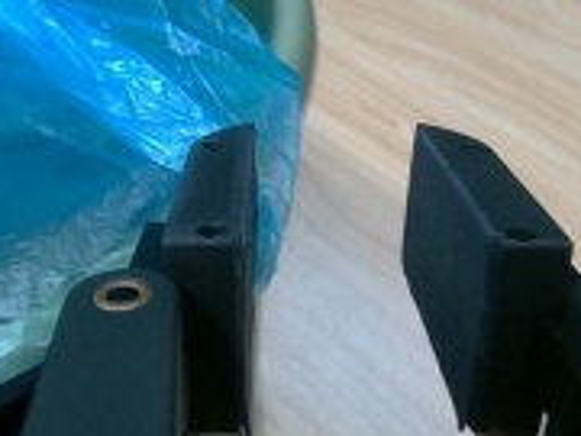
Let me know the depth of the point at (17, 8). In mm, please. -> 134 millimetres
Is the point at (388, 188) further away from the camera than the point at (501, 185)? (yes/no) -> yes
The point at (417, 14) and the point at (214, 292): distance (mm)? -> 445 millimetres
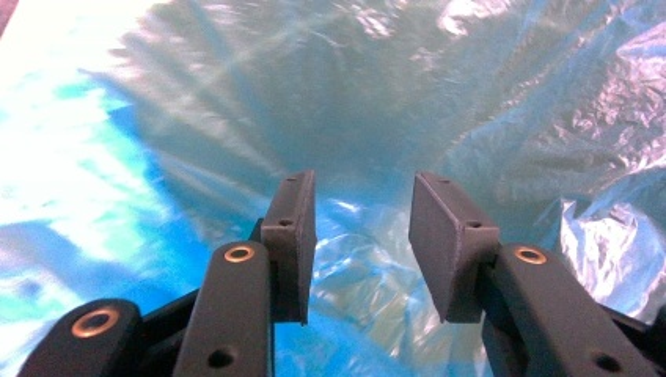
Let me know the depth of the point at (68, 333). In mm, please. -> 53 millimetres
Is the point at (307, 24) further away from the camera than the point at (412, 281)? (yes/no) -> yes
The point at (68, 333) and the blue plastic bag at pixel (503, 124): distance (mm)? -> 281 millimetres
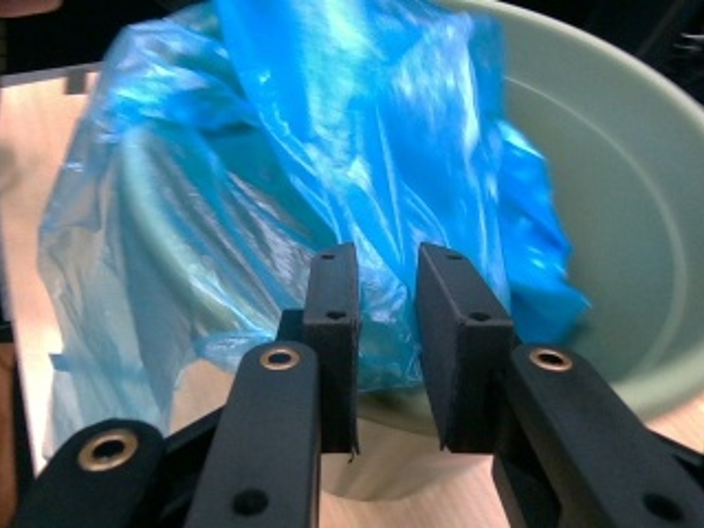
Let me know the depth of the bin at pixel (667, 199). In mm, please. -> 194 millimetres
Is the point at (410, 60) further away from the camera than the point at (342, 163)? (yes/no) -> yes
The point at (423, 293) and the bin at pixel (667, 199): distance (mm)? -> 151 millimetres
